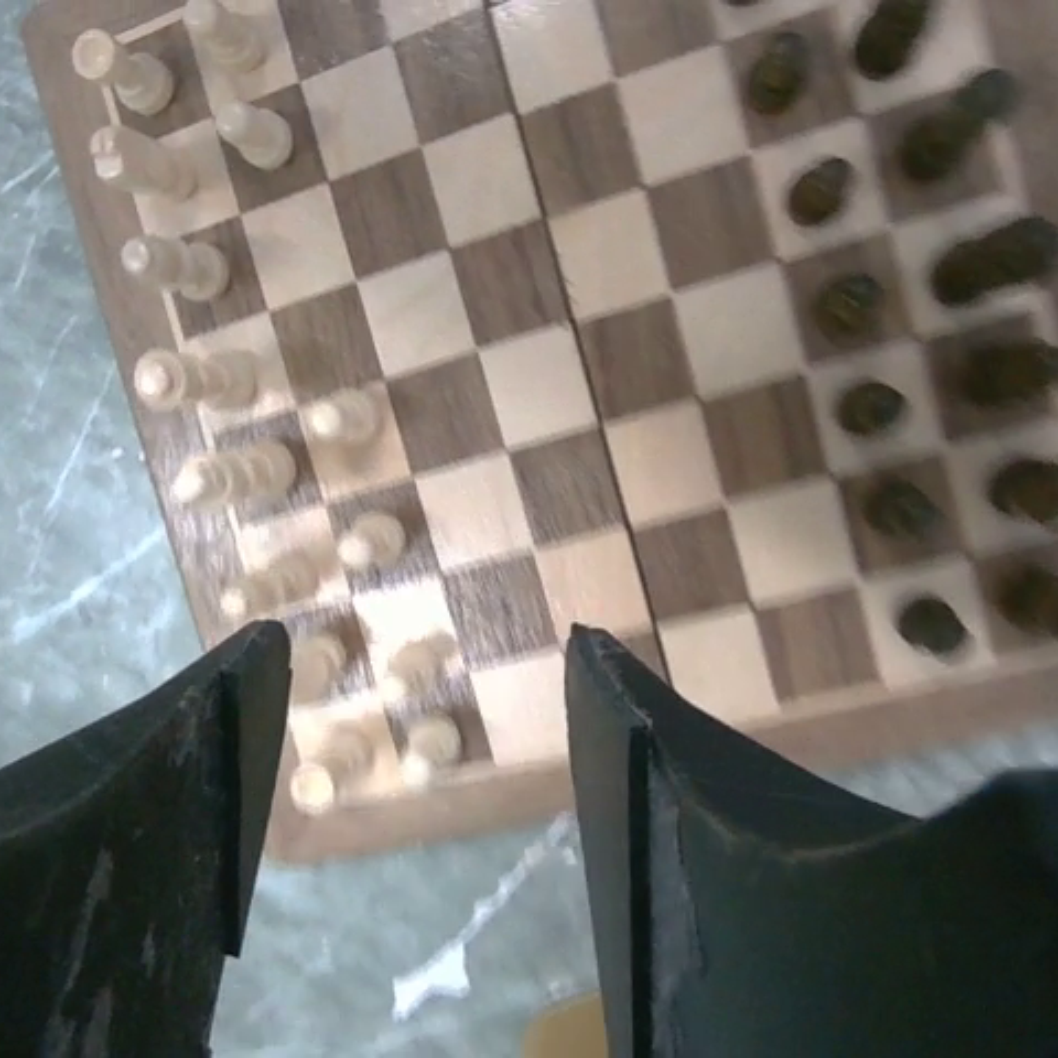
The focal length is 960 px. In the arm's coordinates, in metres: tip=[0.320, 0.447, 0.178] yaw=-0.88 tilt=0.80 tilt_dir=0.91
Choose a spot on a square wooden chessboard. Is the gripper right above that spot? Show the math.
Square wooden chessboard: pixel (525, 263)
Going straight down, the gripper lands at: (546, 542)
Gap right in the image ~ -0.006 m
Gap up in the image ~ 0.082 m
Image right, in the arm's axes = (cos(yaw), sin(yaw)) = (cos(-0.88), sin(-0.88)) = (0.637, -0.771)
Image up, in the arm's axes = (-sin(yaw), cos(yaw)) = (0.771, 0.637)
Move = gap right * image right + gap up * image up = -0.006 * (0.637, -0.771) + 0.082 * (0.771, 0.637) = (0.059, 0.057) m
Target = tip + move = (0.320, 0.447) + (0.059, 0.057) = (0.379, 0.504) m
Length of the move = sqrt(0.059**2 + 0.057**2) = 0.082 m
Lined up (within 0.02 m)? 0.082 >= 0.02, so no
